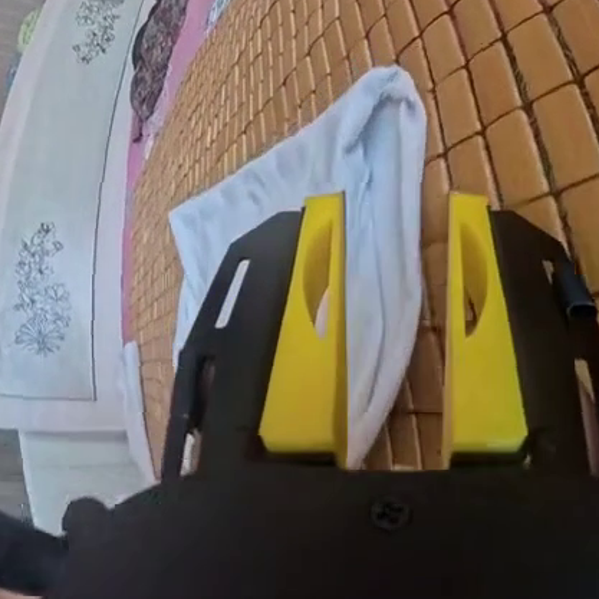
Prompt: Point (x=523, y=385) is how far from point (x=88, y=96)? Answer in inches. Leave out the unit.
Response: 77.5

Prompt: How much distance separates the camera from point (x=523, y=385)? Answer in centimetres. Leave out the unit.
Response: 6.5

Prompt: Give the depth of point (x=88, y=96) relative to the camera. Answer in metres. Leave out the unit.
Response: 1.533

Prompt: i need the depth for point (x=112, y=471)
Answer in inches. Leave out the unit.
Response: 58.4

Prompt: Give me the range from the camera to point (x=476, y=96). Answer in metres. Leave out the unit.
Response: 0.178

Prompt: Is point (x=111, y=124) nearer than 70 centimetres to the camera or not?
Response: No.

